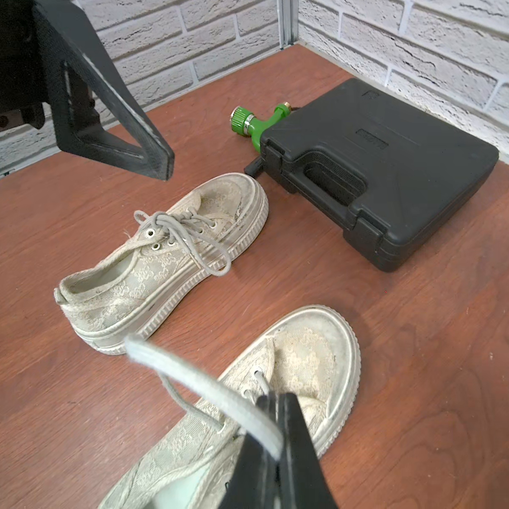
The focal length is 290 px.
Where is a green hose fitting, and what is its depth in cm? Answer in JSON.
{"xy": [247, 126], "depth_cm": 45.5}
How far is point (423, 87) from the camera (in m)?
0.484
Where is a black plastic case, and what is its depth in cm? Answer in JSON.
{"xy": [383, 165], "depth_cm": 32.5}
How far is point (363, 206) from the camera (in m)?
0.295
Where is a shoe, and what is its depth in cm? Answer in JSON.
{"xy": [118, 299], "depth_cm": 26.8}
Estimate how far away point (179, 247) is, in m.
0.301
